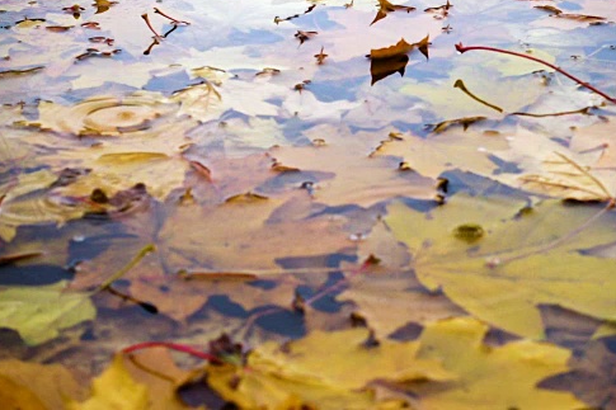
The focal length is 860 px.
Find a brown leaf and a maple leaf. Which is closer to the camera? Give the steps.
Brown leaf: pixel (394, 59), depth ≈ 57.0 cm
Maple leaf: pixel (525, 260), depth ≈ 37.9 cm
Comparison: 37.9 < 57.0
Answer: maple leaf
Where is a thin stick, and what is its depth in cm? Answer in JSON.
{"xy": [540, 61], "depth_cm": 51.9}
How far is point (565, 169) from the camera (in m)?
0.433
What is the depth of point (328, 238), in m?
0.400
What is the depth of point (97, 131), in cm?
48.2
